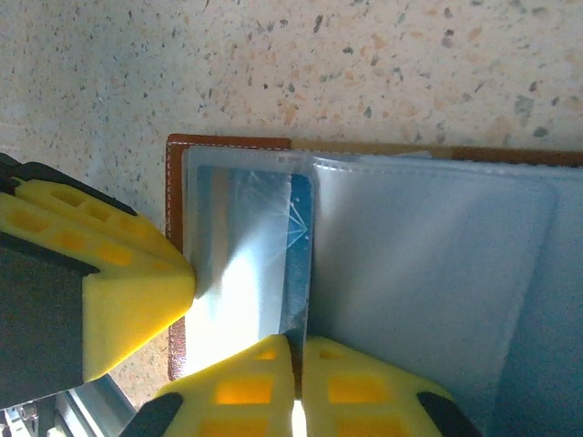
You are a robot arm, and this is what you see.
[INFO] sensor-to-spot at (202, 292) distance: 12.3 cm
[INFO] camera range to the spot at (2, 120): 27.1 cm
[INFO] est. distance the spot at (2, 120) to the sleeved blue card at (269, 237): 28.9 cm
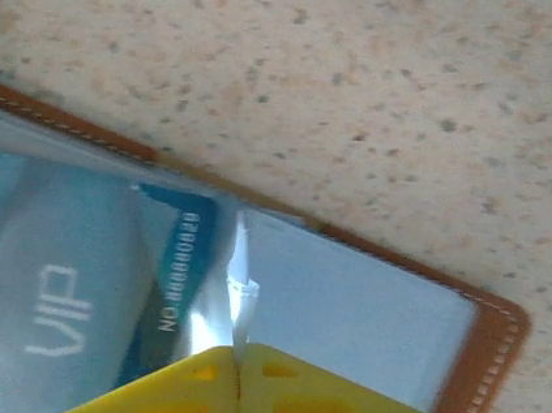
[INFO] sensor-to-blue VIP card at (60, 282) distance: 11.3 cm
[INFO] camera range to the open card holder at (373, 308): 13.6 cm
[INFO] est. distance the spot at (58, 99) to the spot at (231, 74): 4.1 cm
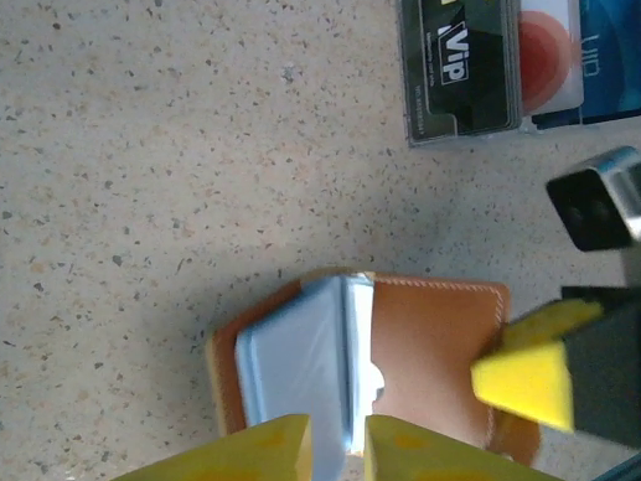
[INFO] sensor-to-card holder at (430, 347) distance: 20.4 cm
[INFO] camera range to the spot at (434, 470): 6.7 cm
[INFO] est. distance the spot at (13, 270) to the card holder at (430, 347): 16.1 cm
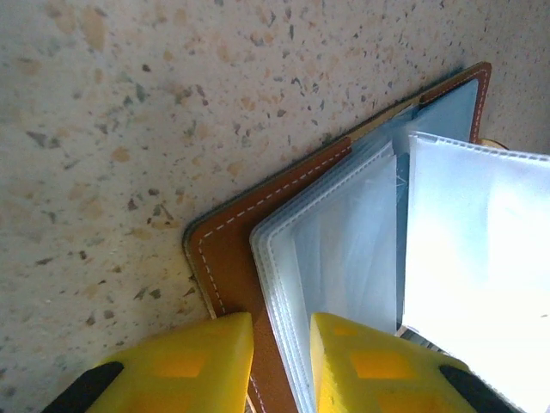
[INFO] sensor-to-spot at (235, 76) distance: 7.1 cm
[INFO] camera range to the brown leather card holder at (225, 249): 7.9 cm
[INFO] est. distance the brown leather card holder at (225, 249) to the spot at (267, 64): 4.4 cm
